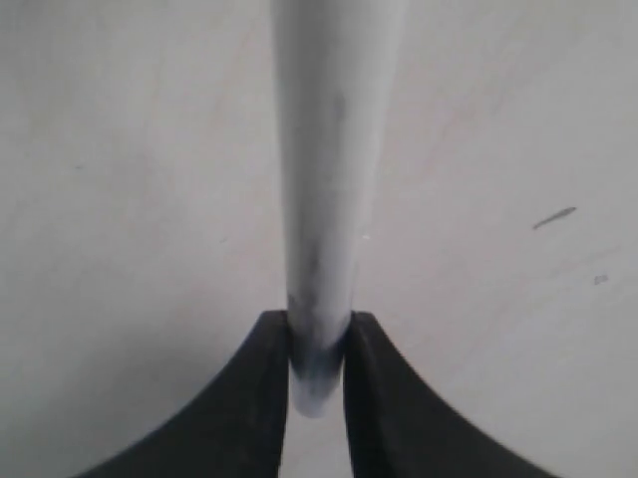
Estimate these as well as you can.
### What's the depth to the surface at [62, 316]? Give it in metres. Digits only.
0.176

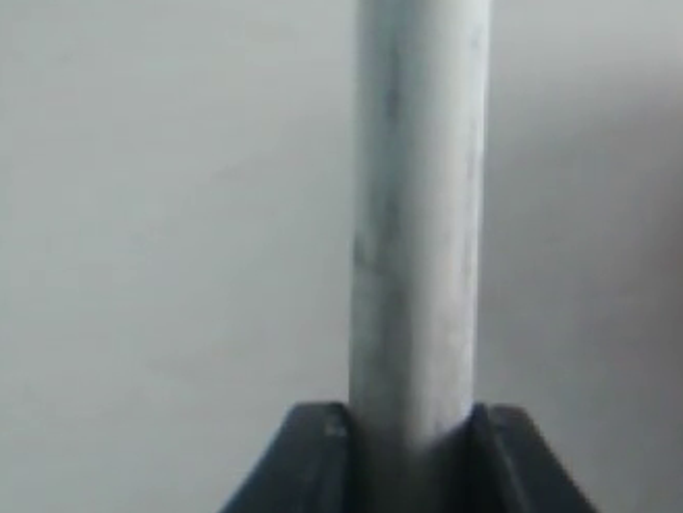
### What's the depth to the surface at [615, 154]? Give it in metres. Digits only.
0.346

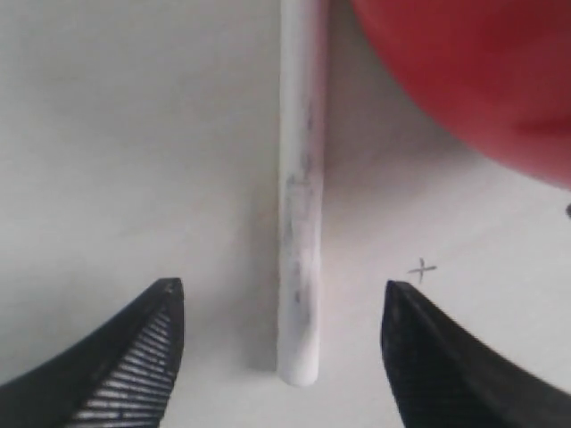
### What's the depth to the surface at [435, 361]? Give it in metres. Digits only.
0.085

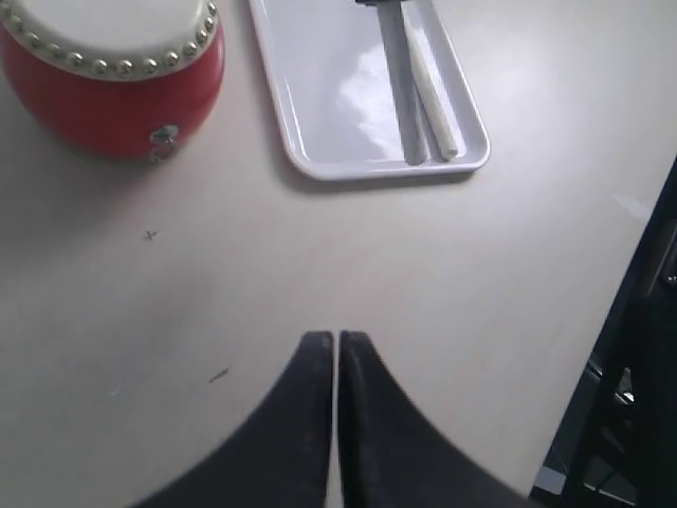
### What's the depth to the surface at [111, 216]? Give it in metres. Digits only.
0.357

